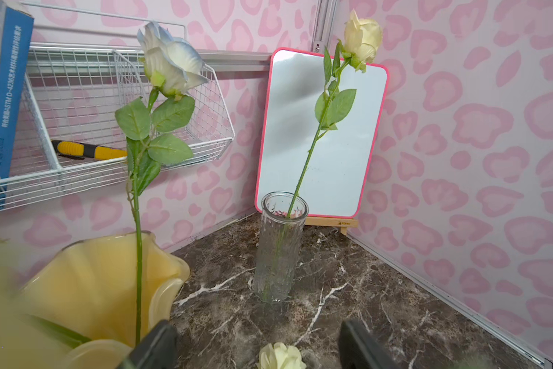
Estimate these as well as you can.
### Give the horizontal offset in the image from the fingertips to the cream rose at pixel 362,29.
From here, 16.0 centimetres to the right.

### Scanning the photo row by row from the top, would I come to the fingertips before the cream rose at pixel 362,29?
No.

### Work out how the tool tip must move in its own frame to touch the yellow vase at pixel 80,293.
Go 18.2 centimetres to the left, 11.4 centimetres down and 12.1 centimetres forward.

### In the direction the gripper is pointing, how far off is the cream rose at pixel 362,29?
Around 37.6 centimetres to go.

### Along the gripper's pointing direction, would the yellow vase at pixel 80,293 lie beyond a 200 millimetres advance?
no

